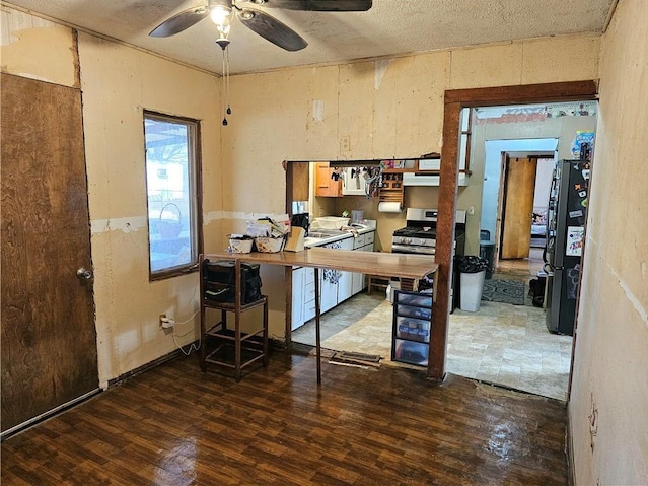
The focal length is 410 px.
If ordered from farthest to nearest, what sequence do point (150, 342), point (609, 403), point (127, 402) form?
point (150, 342)
point (127, 402)
point (609, 403)

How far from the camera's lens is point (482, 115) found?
5632 mm

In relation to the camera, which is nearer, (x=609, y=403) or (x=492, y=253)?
(x=609, y=403)

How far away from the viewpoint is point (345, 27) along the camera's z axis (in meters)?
2.56

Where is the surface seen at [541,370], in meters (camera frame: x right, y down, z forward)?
(1.77, 1.04, 3.37)

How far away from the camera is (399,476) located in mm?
2103

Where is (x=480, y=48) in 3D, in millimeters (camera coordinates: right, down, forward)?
(1075, -1340, 2833)

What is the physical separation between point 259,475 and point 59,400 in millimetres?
1481

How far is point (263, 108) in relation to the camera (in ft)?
12.0

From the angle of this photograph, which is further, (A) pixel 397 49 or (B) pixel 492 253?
(B) pixel 492 253

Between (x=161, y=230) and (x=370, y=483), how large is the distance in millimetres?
2434

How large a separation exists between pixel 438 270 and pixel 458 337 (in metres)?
1.37

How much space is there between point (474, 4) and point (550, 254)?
315cm

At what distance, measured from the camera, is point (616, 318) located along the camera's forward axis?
1.35m

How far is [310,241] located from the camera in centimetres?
425

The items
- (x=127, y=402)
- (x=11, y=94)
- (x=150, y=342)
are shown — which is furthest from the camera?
(x=150, y=342)

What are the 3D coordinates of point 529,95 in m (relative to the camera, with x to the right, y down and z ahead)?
(1.37, -0.98, 2.74)

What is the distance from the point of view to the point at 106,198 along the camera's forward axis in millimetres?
2877

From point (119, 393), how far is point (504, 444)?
8.36ft

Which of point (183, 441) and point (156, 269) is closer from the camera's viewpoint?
point (183, 441)

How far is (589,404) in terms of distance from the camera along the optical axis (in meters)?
1.77

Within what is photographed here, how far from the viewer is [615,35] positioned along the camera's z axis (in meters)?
2.03

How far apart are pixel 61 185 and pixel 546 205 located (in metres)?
11.1
